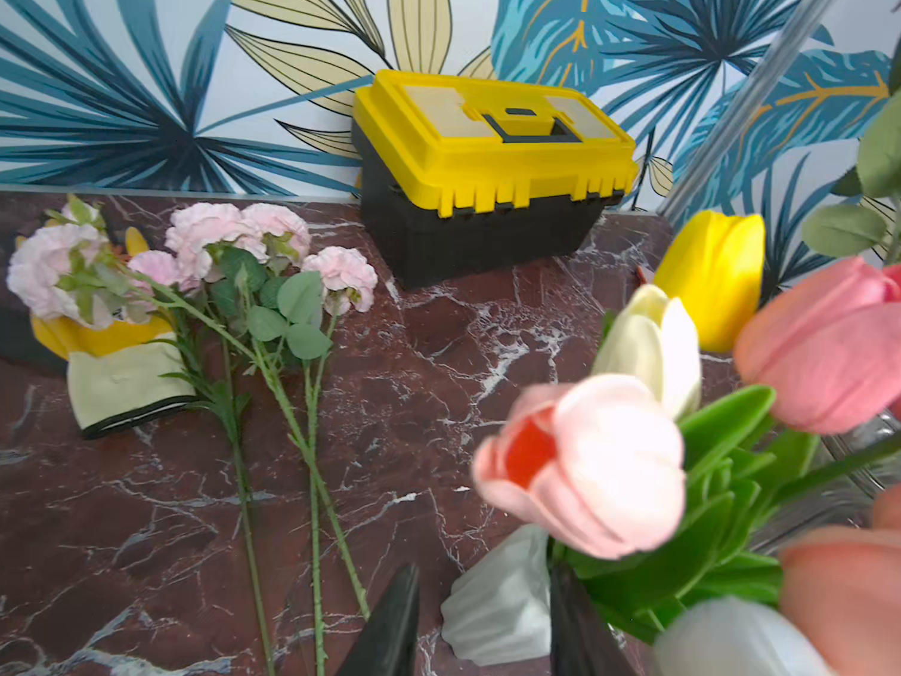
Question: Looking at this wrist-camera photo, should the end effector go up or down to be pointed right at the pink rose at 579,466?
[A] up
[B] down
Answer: [A] up

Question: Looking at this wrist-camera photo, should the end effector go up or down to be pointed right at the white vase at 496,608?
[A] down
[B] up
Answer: [A] down

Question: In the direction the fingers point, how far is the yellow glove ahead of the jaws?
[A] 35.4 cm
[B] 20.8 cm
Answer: [B] 20.8 cm

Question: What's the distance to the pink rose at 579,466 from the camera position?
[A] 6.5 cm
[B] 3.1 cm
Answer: [A] 6.5 cm

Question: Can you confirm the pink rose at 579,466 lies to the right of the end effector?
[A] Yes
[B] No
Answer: [A] Yes

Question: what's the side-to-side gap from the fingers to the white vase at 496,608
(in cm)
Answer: Right: 0.8 cm.

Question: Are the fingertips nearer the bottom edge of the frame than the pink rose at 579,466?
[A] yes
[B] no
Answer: [A] yes

